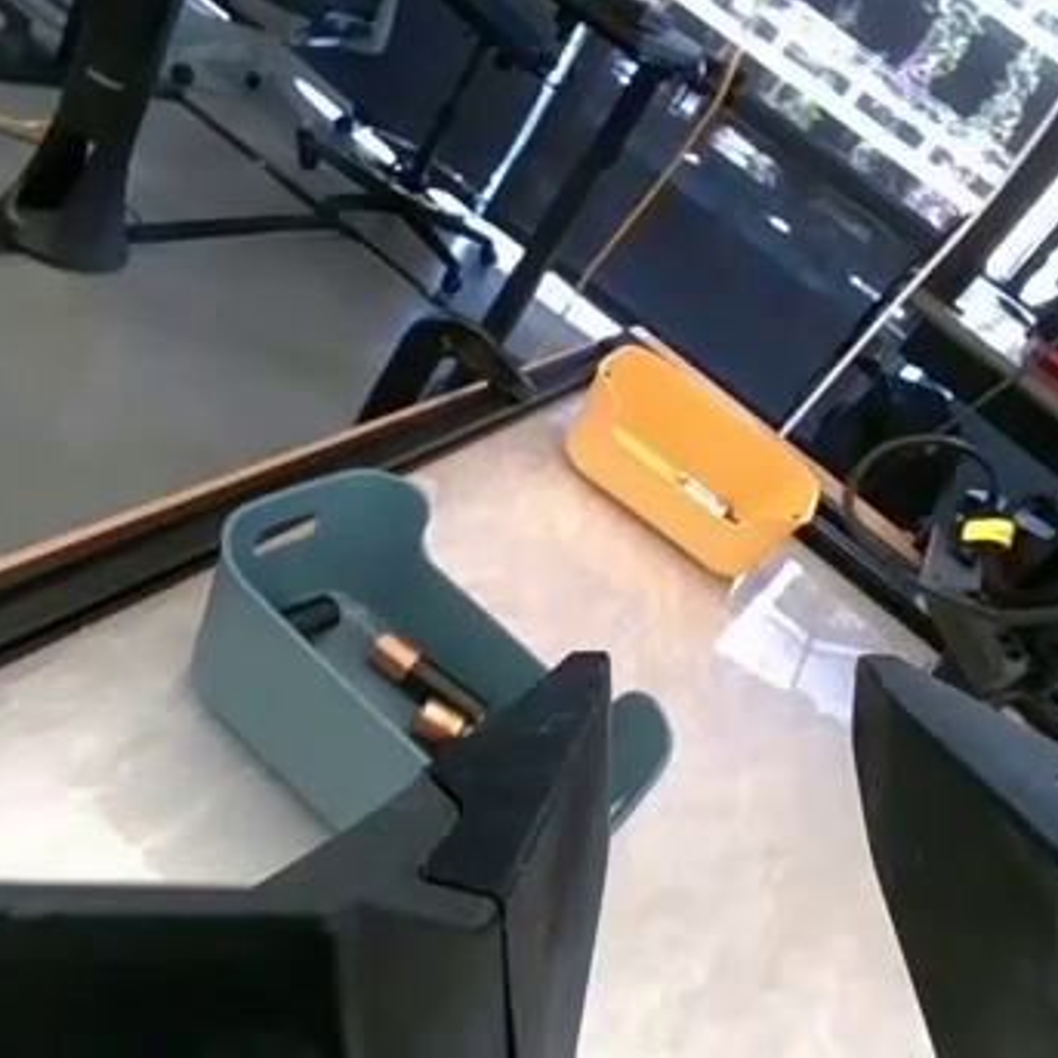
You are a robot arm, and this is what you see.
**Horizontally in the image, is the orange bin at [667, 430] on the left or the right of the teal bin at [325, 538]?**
Right.

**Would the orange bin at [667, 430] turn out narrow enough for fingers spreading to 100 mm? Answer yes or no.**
No.

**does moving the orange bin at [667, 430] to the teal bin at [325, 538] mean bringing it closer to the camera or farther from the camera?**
Closer.

